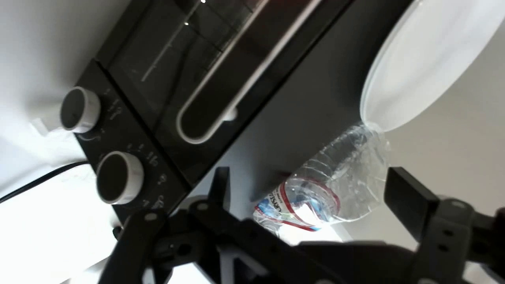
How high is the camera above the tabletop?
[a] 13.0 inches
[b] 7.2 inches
a
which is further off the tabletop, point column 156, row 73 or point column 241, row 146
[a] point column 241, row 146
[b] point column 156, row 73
a
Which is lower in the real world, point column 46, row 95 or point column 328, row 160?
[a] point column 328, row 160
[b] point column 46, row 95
b
